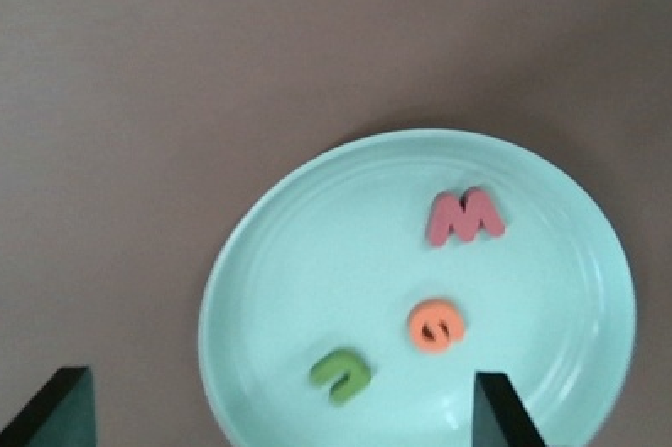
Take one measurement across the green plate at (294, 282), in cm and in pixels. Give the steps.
Physical size ~ 19.7 cm
Opposite edges: (233, 444), (596, 206)
Size in the image = sqrt((596 - 233)**2 + (444 - 206)**2) = 434 px
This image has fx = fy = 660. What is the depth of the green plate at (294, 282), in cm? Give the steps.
Distance from the camera = focal length * physical size / size in the image = 660 * 19.7 / 434 = 30.0 cm
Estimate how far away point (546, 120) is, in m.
0.298
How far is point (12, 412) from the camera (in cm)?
33.0
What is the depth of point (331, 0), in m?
0.283
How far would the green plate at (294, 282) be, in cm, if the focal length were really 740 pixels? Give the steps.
Distance from the camera = focal length * physical size / size in the image = 740 * 19.7 / 434 = 33.6 cm
